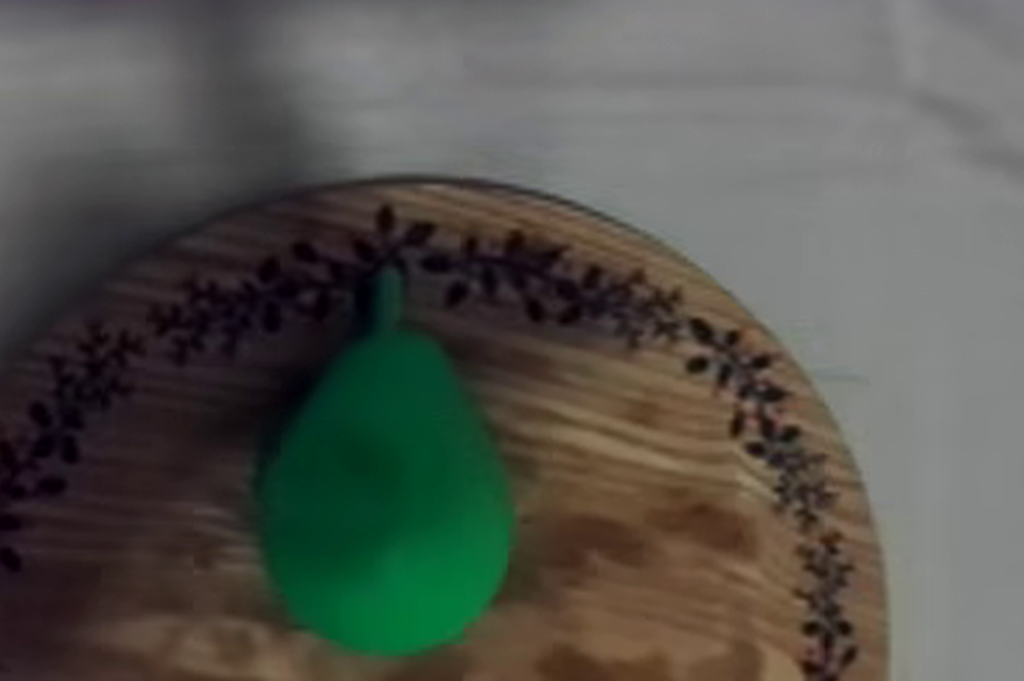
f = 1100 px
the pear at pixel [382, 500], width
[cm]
About 5.9 cm.

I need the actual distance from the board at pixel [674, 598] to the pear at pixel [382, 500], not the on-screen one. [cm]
About 12.0 cm.

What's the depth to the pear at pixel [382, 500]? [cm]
About 23.6 cm.

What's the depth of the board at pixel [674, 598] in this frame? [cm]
About 32.5 cm.

